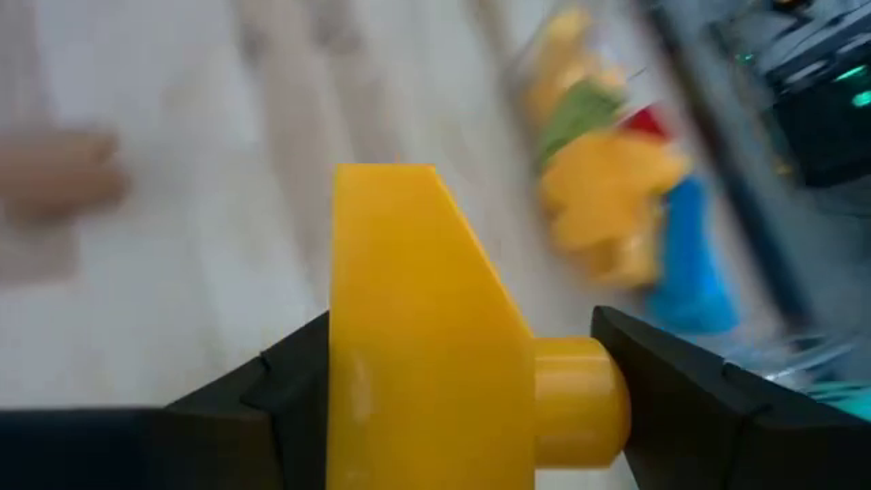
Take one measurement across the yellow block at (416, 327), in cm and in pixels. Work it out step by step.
Real size ≈ 3.6 cm
Opposite edges: (330, 327), (527, 327)
Apparent size = 527 - 330 = 197 px
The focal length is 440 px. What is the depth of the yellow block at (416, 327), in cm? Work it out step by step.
Distance from the camera = focal length · real size / apparent size = 440 · 3.6 / 197 = 8.0 cm
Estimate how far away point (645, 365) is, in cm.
8.0
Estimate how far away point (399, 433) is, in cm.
7.4
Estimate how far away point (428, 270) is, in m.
0.08
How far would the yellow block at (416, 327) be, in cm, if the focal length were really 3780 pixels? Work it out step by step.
Distance from the camera = focal length · real size / apparent size = 3780 · 3.6 / 197 = 69.1 cm
